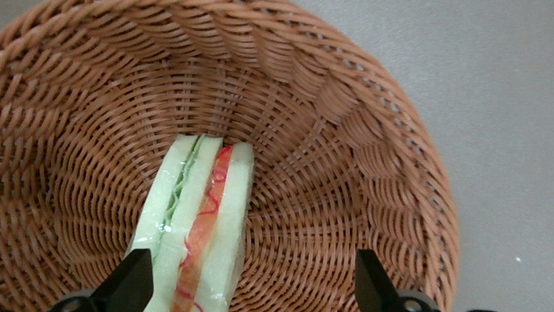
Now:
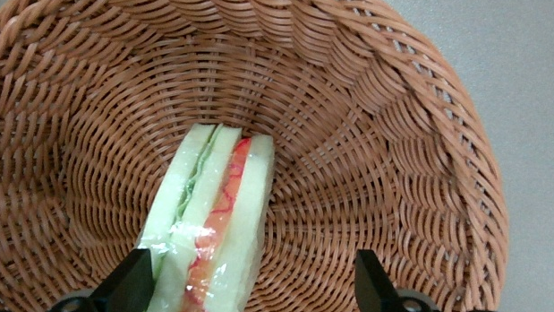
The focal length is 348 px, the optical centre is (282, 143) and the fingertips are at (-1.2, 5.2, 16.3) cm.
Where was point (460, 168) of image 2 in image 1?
[409, 169]
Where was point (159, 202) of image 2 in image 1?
[148, 208]
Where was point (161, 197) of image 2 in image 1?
[150, 204]
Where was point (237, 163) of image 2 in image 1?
[220, 169]
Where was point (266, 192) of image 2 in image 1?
[247, 195]
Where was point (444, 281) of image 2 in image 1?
[408, 274]
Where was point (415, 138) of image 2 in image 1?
[373, 144]
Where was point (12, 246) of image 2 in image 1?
[3, 266]
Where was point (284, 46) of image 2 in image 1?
[251, 65]
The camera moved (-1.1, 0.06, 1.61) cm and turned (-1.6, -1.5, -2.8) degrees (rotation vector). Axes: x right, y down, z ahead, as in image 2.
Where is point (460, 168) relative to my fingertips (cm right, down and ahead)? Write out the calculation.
In image 1: (409, 169)
Lens distortion: small
Without the rotation = (409, 169) rotated by (1.6, 1.5, 2.8) degrees = (418, 166)
Shift in x = 418 - 460 = -42 px
Pixels from centre = 418 - 282 = 136 px
Depth = (focal length * move right - pixels from centre * move ahead) / shift = (348 * (-1.1) - 136 * 1.61) / (-42) = (-382.8 - 218.96) / (-42) = -601.76 / (-42) = 14.3 cm
Right of the camera = (x - centre x) * depth / focal length = (460 - 282) * 14.3 / 348 = 7.3 cm
Down from the camera = (y - centre y) * depth / focal length = (168 - 143) * 14.3 / 348 = 1.0 cm
From the fingertips = (right, down, depth) - fingertips = (7.3, 1.0, 14.3) - (-1.2, 5.2, 16.3) = (8.5, -4.2, -2.0) cm
If I closed now, would that point be between the fingertips? no
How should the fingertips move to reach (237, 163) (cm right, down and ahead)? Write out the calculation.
In image 1: (220, 169)
Lens distortion: small
Without the rotation = (220, 169) rotated by (1.6, 1.5, 2.8) degrees = (228, 156)
Shift in x = 228 - 237 = -9 px, too small to triangulate
Estimated depth ~ 16.6 cm
Right of the camera = (x - centre x) * depth / focal length = (237 - 282) * 16.6 / 348 = -2.1 cm
Down from the camera = (y - centre y) * depth / focal length = (163 - 143) * 16.6 / 348 = 1.0 cm
From the fingertips = (right, down, depth) - fingertips = (-2.1, 1.0, 16.6) - (-1.2, 5.2, 16.3) = (-0.9, -4.2, 0.3) cm
If I closed now, would that point be between the fingertips? no
